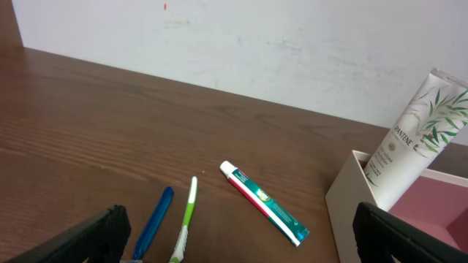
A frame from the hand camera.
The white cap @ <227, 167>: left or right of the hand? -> left
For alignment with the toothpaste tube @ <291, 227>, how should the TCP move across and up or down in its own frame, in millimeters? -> right by 68 millimeters / down by 158 millimeters
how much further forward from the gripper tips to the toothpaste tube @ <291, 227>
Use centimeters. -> approx. 13.6 centimeters
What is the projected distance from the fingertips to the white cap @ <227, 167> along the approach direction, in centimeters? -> approx. 21.4 centimeters
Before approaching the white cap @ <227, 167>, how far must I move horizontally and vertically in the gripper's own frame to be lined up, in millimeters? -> left by 13 millimeters / down by 124 millimeters
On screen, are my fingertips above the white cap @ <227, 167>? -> no
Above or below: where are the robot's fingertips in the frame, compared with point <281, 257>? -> above
